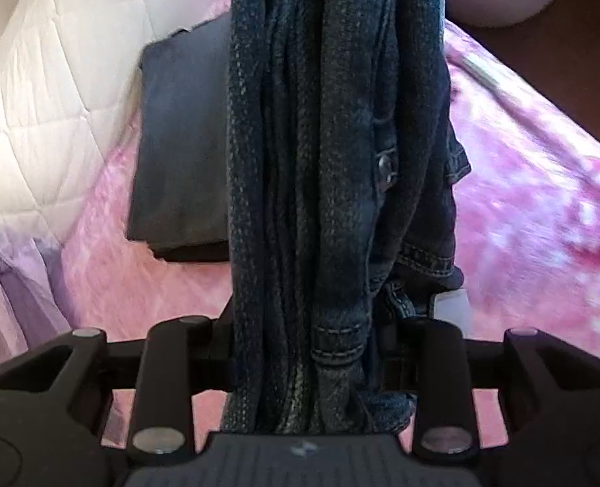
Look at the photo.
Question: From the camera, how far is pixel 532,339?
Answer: 0.091m

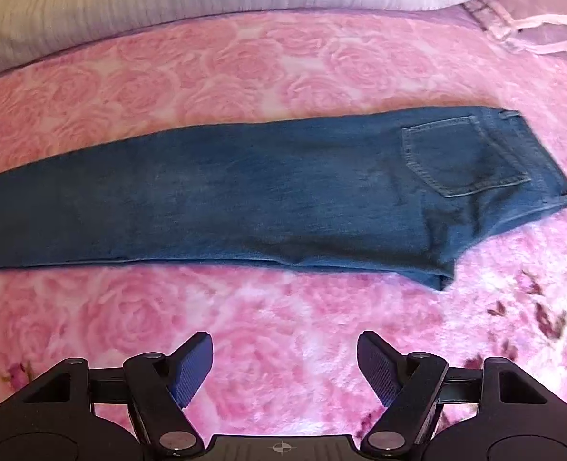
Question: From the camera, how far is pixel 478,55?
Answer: 0.664m

